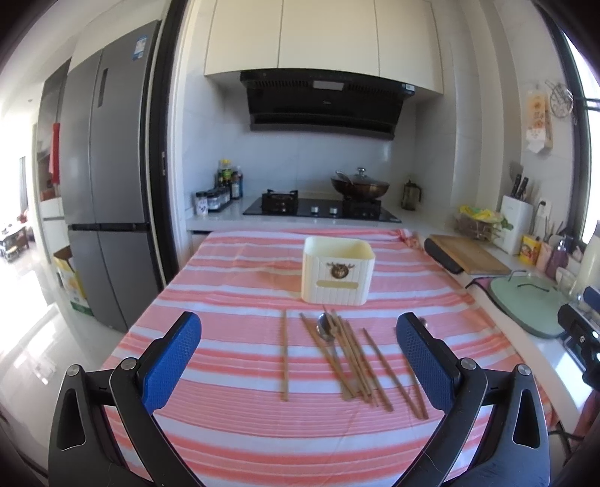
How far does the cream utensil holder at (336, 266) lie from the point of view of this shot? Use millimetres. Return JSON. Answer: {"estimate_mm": 484}
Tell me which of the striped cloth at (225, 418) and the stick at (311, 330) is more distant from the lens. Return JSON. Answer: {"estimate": "stick"}
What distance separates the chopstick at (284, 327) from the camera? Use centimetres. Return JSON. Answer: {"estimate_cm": 45.2}
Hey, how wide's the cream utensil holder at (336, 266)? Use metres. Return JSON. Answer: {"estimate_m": 0.154}
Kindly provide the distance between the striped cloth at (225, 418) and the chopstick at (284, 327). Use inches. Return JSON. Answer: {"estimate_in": 9.0}
